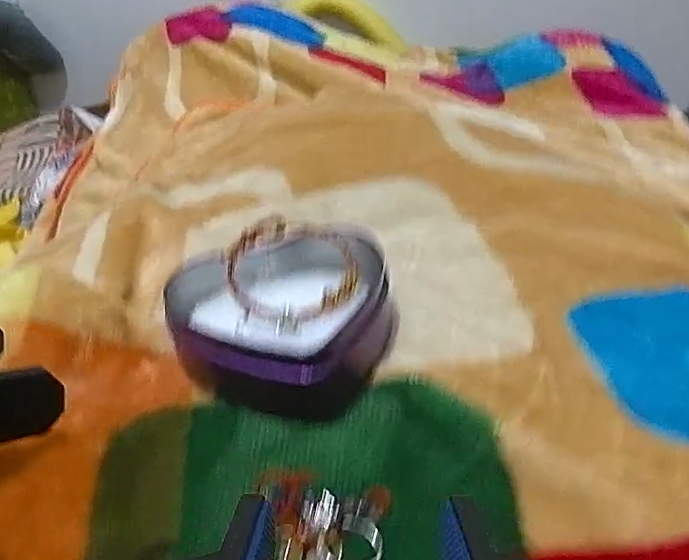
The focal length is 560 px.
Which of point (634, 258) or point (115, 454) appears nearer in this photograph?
point (115, 454)

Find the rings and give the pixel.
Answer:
[318, 556]

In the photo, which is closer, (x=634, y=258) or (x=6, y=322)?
(x=6, y=322)

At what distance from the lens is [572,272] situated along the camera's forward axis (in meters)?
0.269

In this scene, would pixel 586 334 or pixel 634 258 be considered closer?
pixel 586 334

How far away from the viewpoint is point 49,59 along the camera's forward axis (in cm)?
155.9

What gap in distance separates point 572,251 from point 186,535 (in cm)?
23.1

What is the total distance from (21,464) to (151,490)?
0.051 metres

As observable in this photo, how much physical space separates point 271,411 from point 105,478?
2.73 inches

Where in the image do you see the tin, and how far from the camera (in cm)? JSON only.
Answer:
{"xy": [281, 325], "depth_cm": 23.1}

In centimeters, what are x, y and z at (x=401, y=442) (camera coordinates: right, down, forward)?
(2.1, 5.8, 19.4)

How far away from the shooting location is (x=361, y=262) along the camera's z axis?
255 millimetres

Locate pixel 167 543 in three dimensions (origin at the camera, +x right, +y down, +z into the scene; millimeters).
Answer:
(-61, 87, 169)

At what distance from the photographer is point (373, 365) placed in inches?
8.87

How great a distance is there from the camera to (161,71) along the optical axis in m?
0.671

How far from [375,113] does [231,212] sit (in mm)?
133

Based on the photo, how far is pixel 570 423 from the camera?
0.189 m

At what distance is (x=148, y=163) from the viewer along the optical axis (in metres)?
0.571

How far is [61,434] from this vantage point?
0.618ft
